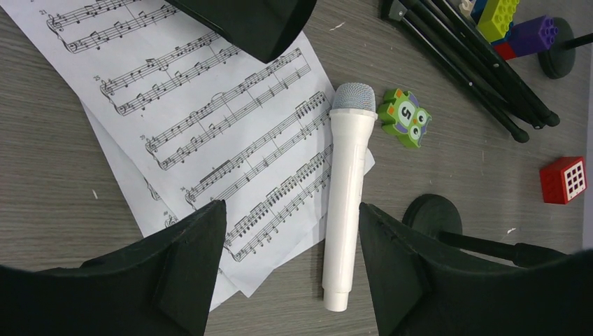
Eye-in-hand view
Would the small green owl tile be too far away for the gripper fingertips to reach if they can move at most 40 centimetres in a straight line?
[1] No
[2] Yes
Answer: 1
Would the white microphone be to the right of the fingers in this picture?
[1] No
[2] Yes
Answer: 2
